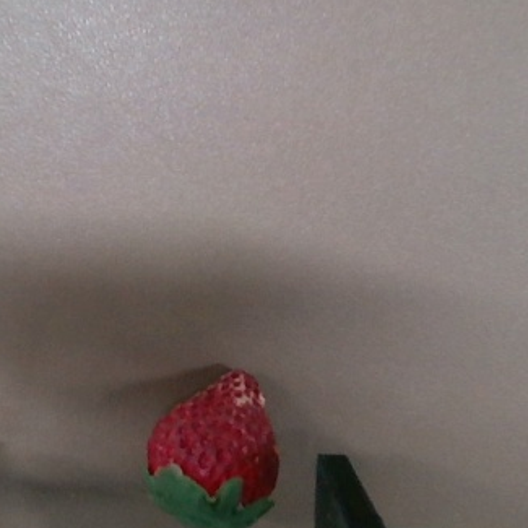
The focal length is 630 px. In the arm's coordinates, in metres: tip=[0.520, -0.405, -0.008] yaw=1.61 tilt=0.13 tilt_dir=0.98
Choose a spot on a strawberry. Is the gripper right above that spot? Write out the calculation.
Strawberry: pixel (210, 478)
Where the gripper would land: (145, 472)
Error right in the picture ≈ 0.013 m
Error up in the picture ≈ 0.011 m
Picture right, in the arm's axes = (cos(yaw), sin(yaw)) = (cos(1.61), sin(1.61)) = (-0.039, 0.999)
Picture up, in the arm's axes = (-sin(yaw), cos(yaw)) = (-0.999, -0.039)
Move = error right · picture right + error up · picture up = 0.013 · (-0.039, 0.999) + 0.011 · (-0.999, -0.039) = (-0.011, 0.013) m
New position = tip + move = (0.520, -0.405) + (-0.011, 0.013) = (0.509, -0.392) m
Distance to move = √((-0.011)² + 0.013²) = 0.017 m
Lined up (within 0.02 m)? 0.017 < 0.02, so yes
